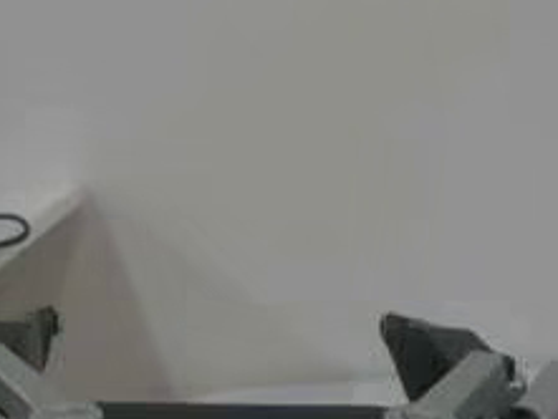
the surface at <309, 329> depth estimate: 74 cm
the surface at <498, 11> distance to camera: 66 cm
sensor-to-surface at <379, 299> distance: 72 cm
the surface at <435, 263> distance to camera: 71 cm
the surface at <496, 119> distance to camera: 68 cm
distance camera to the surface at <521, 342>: 71 cm
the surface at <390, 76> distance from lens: 68 cm
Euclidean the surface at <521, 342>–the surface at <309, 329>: 17 cm
